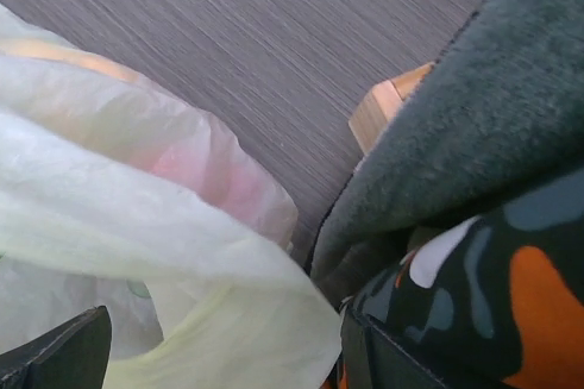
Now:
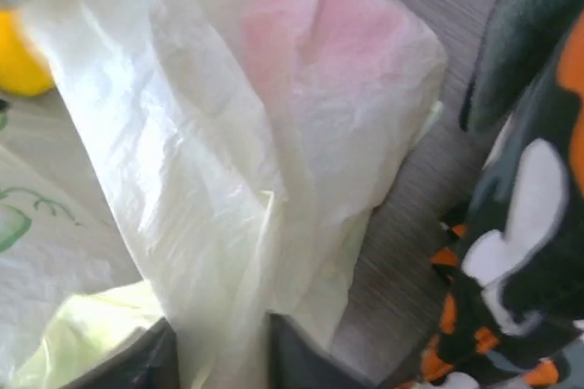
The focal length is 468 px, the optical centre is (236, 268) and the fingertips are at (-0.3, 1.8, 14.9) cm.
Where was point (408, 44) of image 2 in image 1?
[275, 207]
